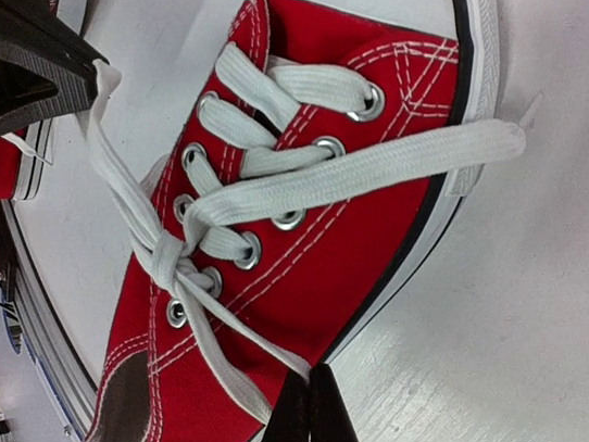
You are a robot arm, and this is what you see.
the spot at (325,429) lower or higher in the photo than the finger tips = lower
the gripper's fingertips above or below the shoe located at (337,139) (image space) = below
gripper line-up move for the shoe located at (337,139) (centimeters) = right 0.4 and up 5.9
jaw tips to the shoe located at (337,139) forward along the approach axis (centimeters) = 2.3
